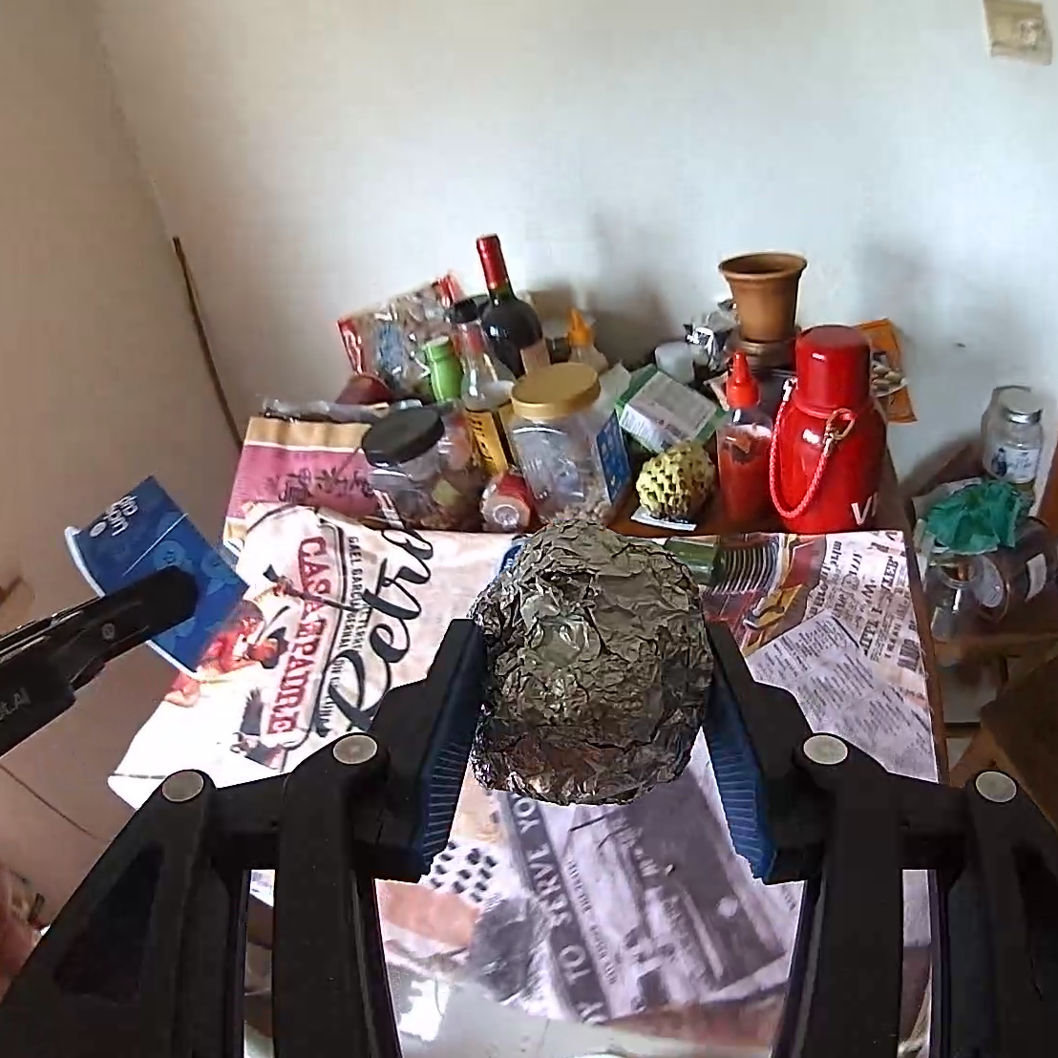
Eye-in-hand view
Loading items starting from the right side of the image, is the foil ball at (x=601, y=665) loaded before or after the red flask at (x=829, y=428)?

After.

If a depth cutoff kept only the closer of the foil ball at (x=601, y=665) and the red flask at (x=829, y=428), would the foil ball at (x=601, y=665) be cut out?

No.

Making a collage where they overlap and the real depth order is kept, which of the foil ball at (x=601, y=665) or the red flask at (x=829, y=428) goes behind?

The red flask.

If the foil ball at (x=601, y=665) were knocked directly away from the red flask at (x=829, y=428), would it slide toward the left or right edge of the picture?

Left.

To fill a windowsill from end to end, which would you need a smaller number of, the red flask at (x=829, y=428) or the foil ball at (x=601, y=665)?

The red flask.

Is it false that the red flask at (x=829, y=428) is smaller than the foil ball at (x=601, y=665) in real life?

Yes.

